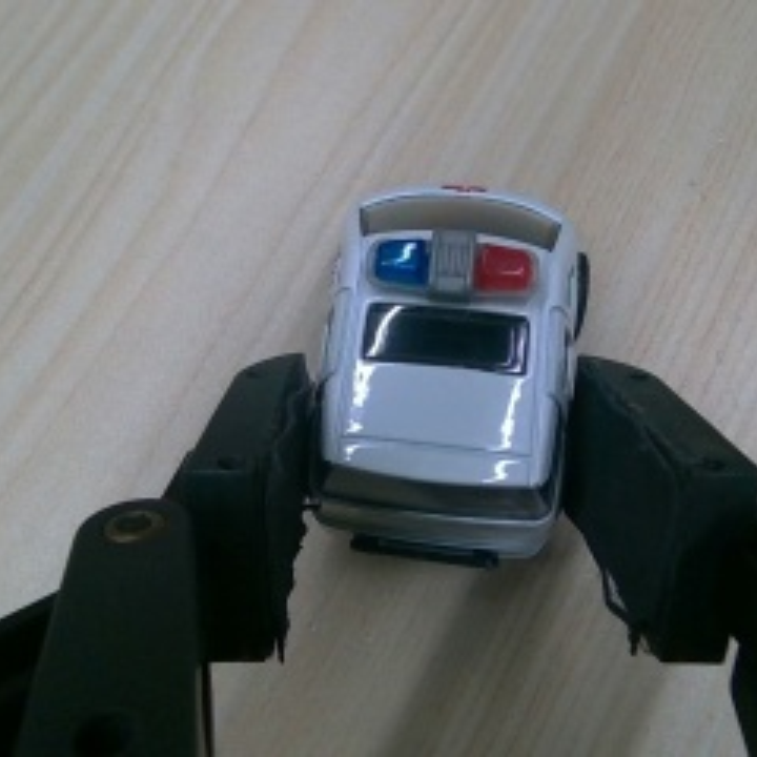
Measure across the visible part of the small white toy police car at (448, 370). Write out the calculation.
Physical span ≈ 3.5 cm
Opposite edges: (322, 354), (572, 387)
Span in the image = sqrt((572 - 322)^2 + (387 - 354)^2) = 252 px
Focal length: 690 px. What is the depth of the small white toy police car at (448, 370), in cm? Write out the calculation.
Distance = focal length * physical span / span in the image = 690 * 3.5 / 252 = 9.6 cm
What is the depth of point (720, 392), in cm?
12.3
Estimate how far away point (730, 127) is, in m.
0.14
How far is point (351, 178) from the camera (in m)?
0.14
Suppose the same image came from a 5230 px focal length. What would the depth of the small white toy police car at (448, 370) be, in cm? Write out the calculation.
Distance = focal length * physical span / span in the image = 5230 * 3.5 / 252 = 72.6 cm
